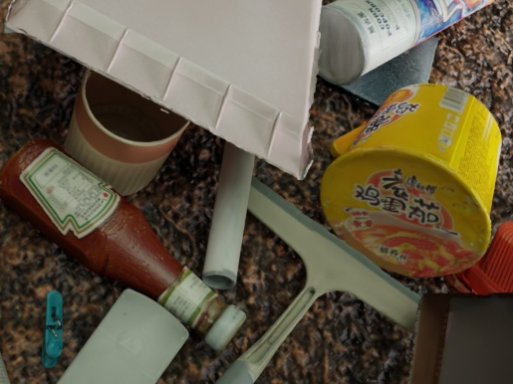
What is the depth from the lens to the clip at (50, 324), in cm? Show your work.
Opposite edges: (57, 290), (49, 368)
Real span parallel to the image plane ≈ 5.6 cm
Span in the image = sqrt((57 - 49)^2 + (368 - 290)^2) = 78 px
Focal length ≈ 910 px
Distance from the camera = focal length * real span / span in the image = 910 * 5.6 / 78 = 65.3 cm
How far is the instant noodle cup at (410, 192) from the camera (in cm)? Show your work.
Opposite edges: (412, 84), (412, 277)
Real span parallel to the image plane ≈ 15.8 cm
Span in the image = 277 - 84 = 193 px
Distance from the camera = focal length * real span / span in the image = 910 * 15.8 / 193 = 74.5 cm
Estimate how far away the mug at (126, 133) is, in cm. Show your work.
Opposite edges: (75, 99), (172, 149)
Real span parallel to the image plane ≈ 8.4 cm
Span in the image = sqrt((172 - 75)^2 + (149 - 99)^2) = 109 px
Distance from the camera = focal length * real span / span in the image = 910 * 8.4 / 109 = 70.1 cm
